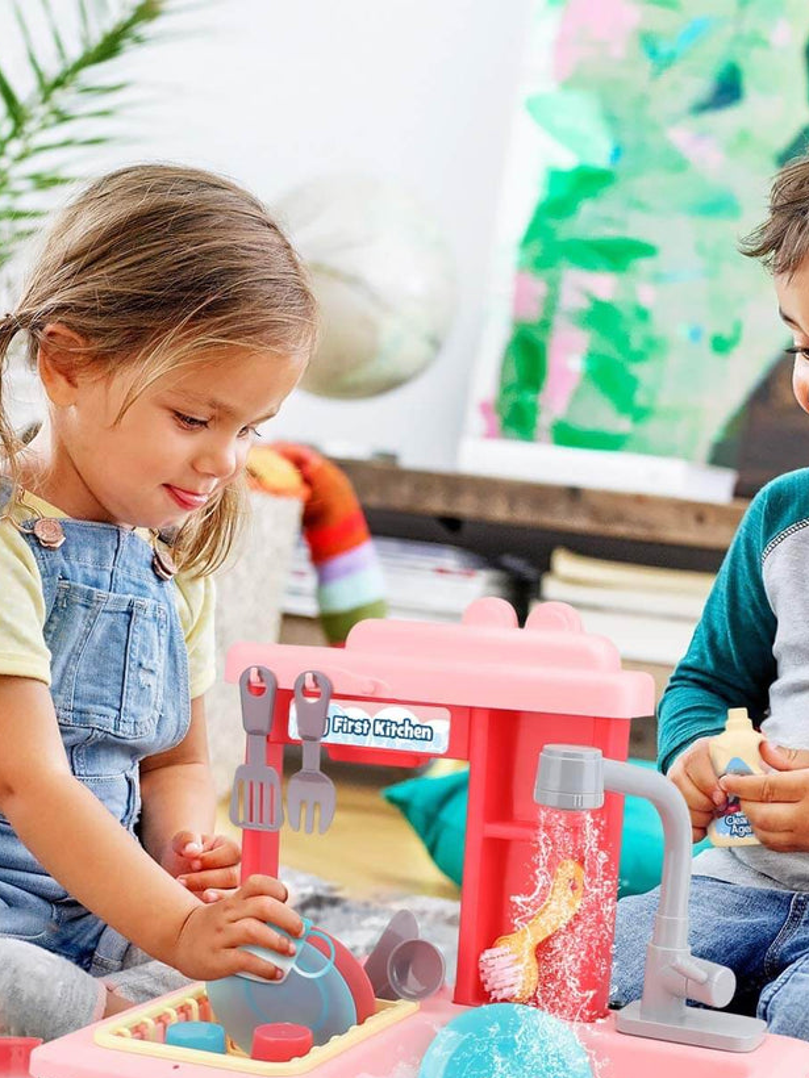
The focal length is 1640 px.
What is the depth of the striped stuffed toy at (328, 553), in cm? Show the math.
Opposite edges: (279, 442), (367, 619)
Actual span across the view ≈ 24.9 cm
Span in pixels = √((367 - 279)² + (619 - 442)²) = 198 px
Depth = focal length × actual span / span in pixels = 1640 × 24.9 / 198 = 206.2 cm
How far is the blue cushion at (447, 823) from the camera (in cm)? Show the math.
Opposite edges: (389, 803), (661, 824)
Actual span across the view ≈ 26.5 cm
Span in pixels = √((661 - 389)² + (824 - 803)²) = 273 px
Depth = focal length × actual span / span in pixels = 1640 × 26.5 / 273 = 159.2 cm
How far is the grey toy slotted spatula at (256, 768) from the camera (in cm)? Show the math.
Opposite edges: (255, 665), (255, 830)
Actual span across the view ≈ 8.7 cm
Span in pixels = 830 - 665 = 165 px
Depth = focal length × actual span / span in pixels = 1640 × 8.7 / 165 = 86.5 cm
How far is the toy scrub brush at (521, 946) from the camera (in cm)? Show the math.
Opposite edges: (567, 860), (494, 1002)
Actual span across the view ≈ 8.6 cm
Span in pixels = √((567 - 494)² + (1002 - 860)²) = 160 px
Depth = focal length × actual span / span in pixels = 1640 × 8.6 / 160 = 88.2 cm
